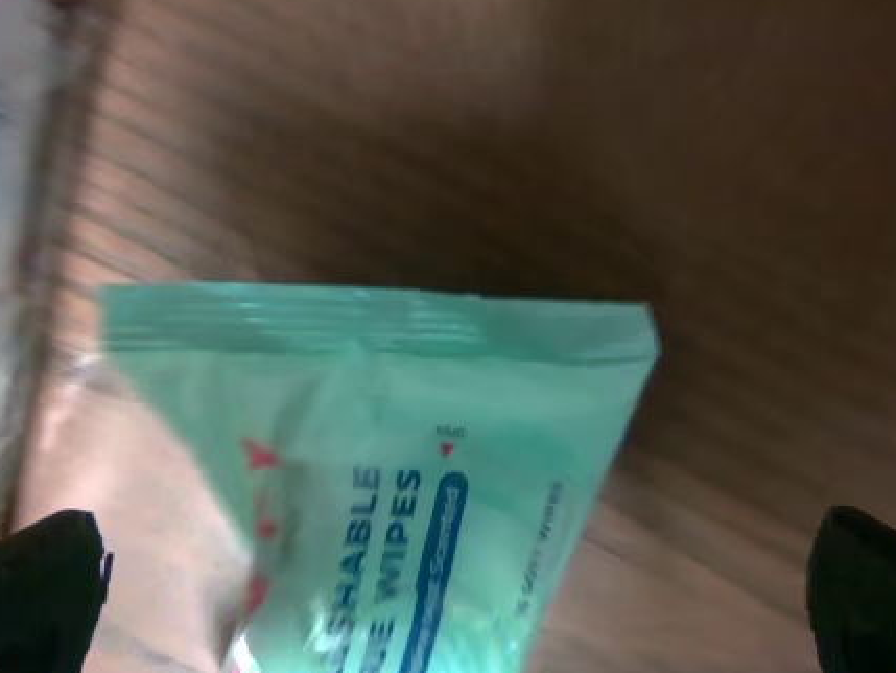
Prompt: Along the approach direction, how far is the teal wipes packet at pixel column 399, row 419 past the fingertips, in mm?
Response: 9 millimeters

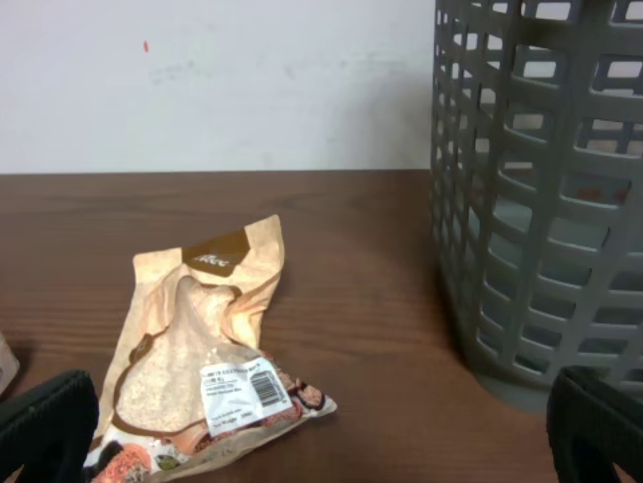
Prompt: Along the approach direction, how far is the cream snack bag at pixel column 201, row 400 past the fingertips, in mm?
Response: 118 millimeters

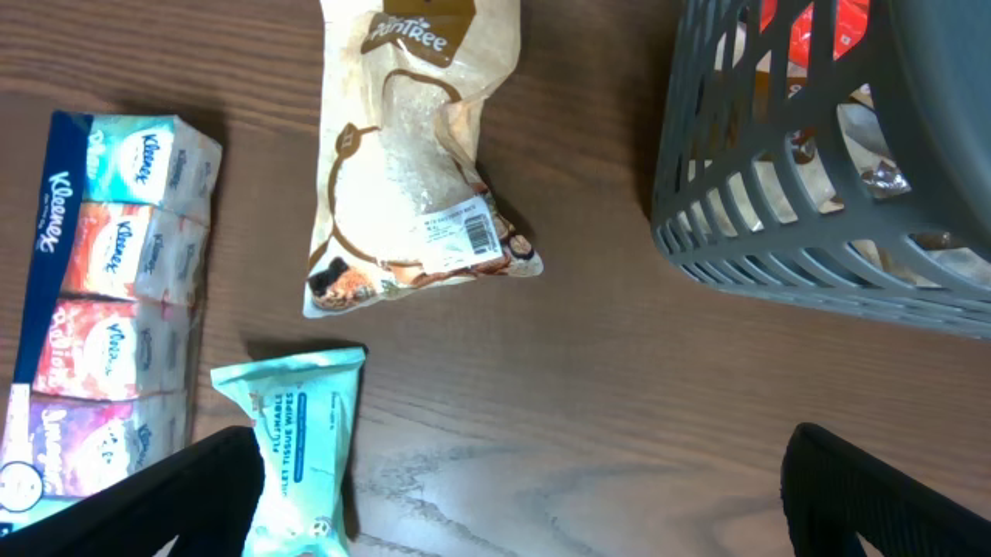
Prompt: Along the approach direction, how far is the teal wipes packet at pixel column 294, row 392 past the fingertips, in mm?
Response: 163 millimeters

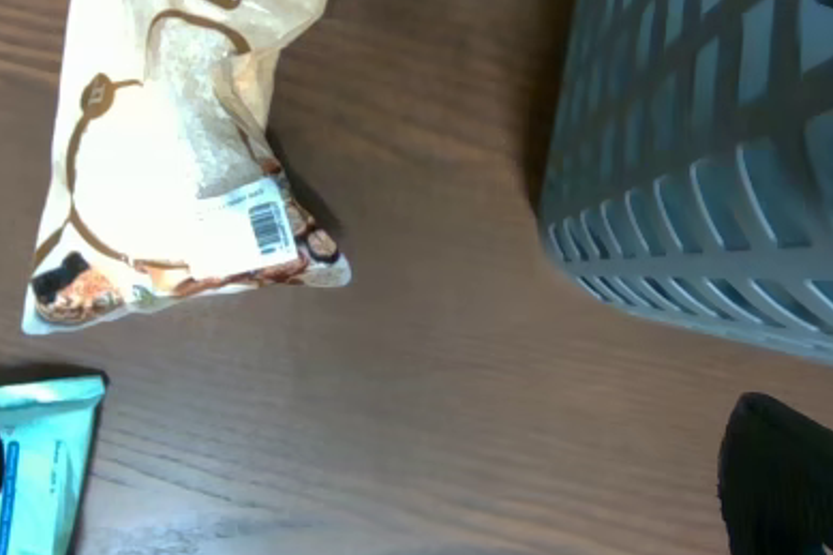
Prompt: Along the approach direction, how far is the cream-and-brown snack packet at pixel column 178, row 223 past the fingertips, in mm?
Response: 213 millimeters

